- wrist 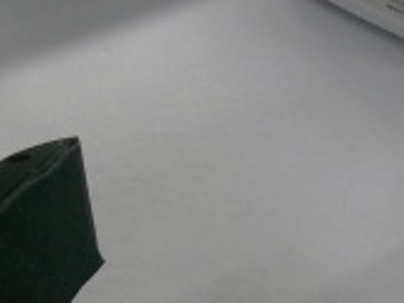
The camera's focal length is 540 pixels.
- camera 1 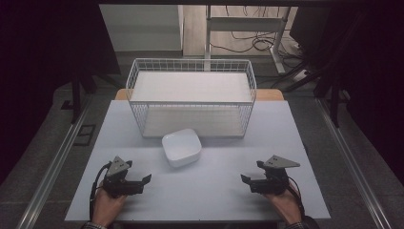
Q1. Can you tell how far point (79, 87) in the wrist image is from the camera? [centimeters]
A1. Approximately 17.6 cm.

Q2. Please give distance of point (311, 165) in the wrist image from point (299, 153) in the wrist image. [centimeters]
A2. That's roughly 0.5 cm.

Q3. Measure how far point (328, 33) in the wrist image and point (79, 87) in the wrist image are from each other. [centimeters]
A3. Looks like 8.5 cm.

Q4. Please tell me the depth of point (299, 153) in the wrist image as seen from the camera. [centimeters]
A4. The camera is 15.5 cm from point (299, 153) in the wrist image.

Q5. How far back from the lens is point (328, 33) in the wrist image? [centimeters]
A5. About 18.6 cm from the camera.

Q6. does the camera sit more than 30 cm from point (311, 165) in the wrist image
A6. No

